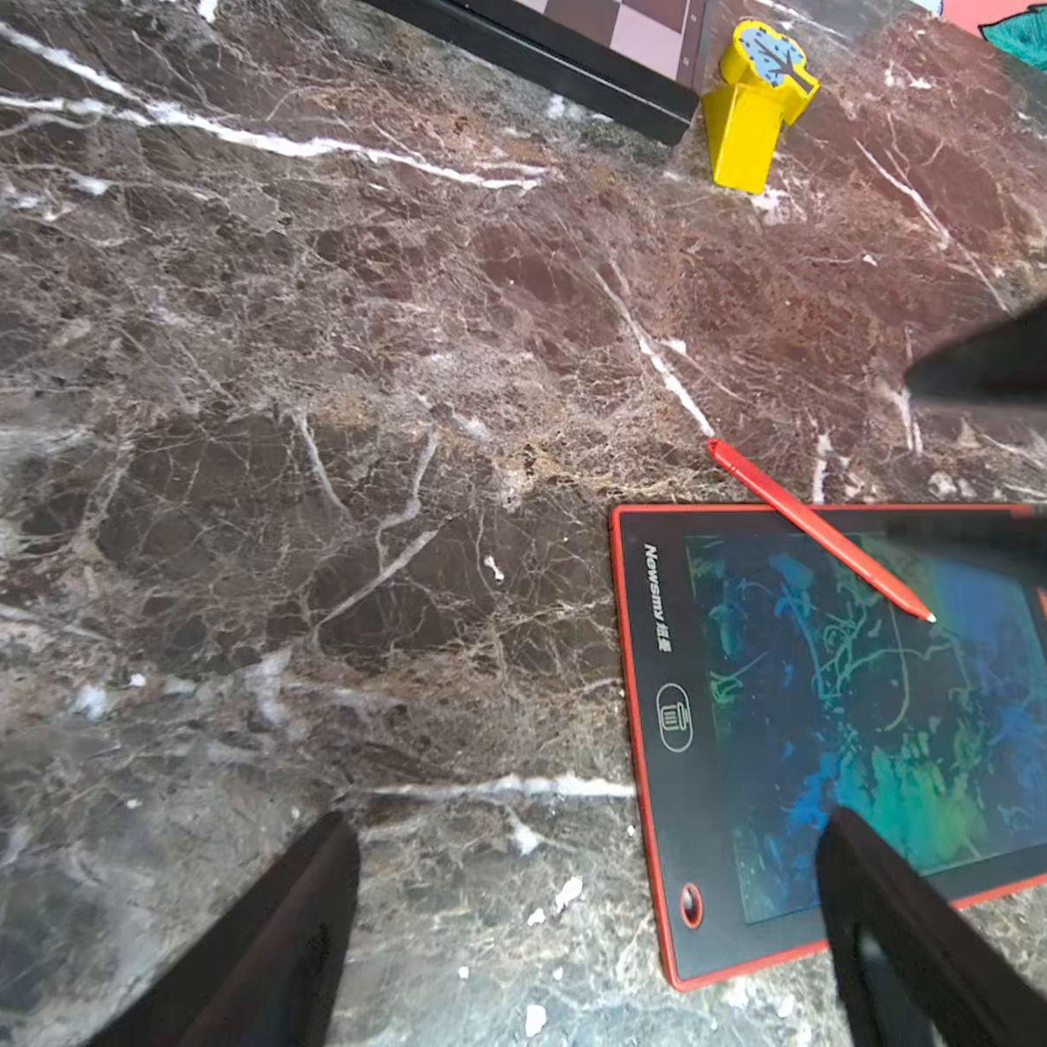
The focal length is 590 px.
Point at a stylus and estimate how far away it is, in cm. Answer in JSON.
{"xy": [734, 463], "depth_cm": 24.2}
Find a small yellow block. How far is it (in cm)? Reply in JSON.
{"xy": [769, 89], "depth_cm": 28.1}
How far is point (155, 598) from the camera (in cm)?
16.7
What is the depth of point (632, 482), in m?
0.23
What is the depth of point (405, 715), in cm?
17.7
